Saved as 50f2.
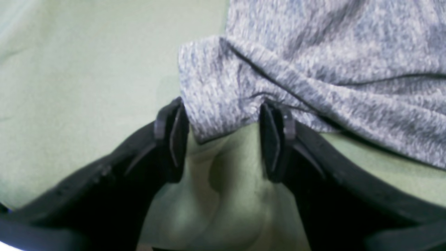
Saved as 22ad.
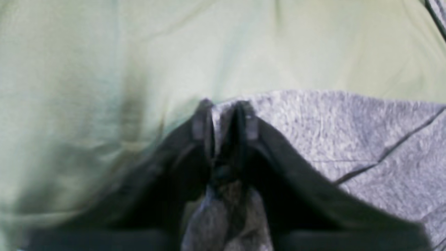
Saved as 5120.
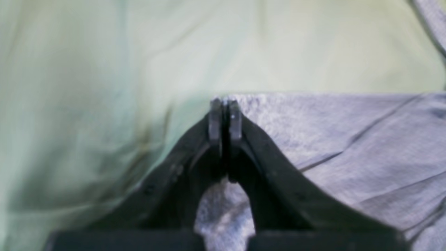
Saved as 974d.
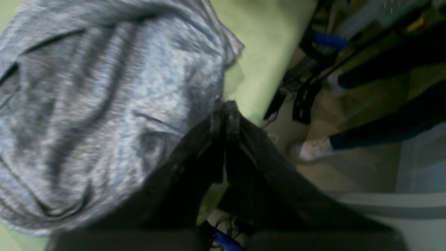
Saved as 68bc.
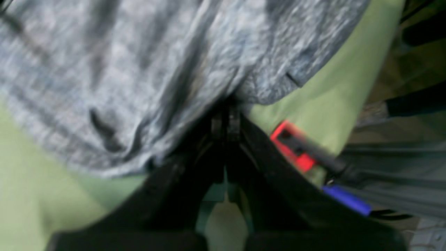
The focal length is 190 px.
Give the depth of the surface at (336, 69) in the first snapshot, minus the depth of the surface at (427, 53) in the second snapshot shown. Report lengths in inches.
-3.9 in.

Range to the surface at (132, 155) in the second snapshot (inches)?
4.3 in.

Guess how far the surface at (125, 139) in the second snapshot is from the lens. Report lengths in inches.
4.4 in.

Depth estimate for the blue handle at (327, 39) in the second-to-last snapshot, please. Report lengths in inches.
14.6 in.

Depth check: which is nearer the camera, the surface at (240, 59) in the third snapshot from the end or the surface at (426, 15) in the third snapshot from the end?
The surface at (240, 59) in the third snapshot from the end.

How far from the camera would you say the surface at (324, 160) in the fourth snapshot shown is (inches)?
46.9 in.

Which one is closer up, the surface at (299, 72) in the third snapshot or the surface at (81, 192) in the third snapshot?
The surface at (81, 192) in the third snapshot.

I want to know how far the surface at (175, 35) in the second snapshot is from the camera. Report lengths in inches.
5.0 in.

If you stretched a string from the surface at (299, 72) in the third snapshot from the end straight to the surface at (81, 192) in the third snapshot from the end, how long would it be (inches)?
8.0 in.

